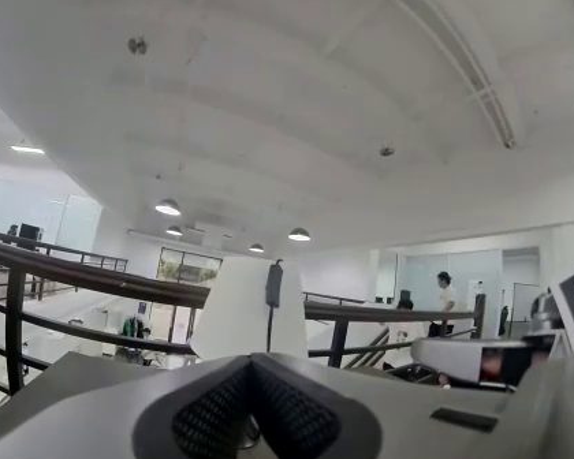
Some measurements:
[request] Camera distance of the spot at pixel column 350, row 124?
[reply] 3.06 metres
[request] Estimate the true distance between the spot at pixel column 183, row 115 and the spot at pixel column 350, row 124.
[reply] 2.60 metres
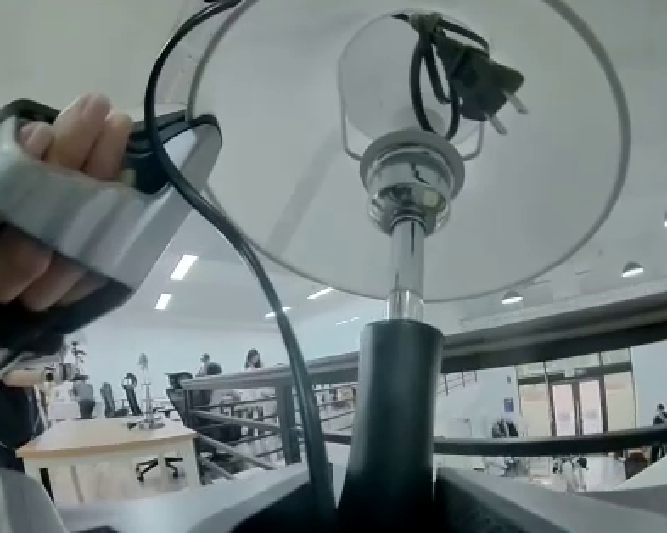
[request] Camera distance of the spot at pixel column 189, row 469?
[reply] 0.89 metres
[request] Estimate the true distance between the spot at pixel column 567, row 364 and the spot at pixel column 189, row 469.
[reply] 7.15 metres
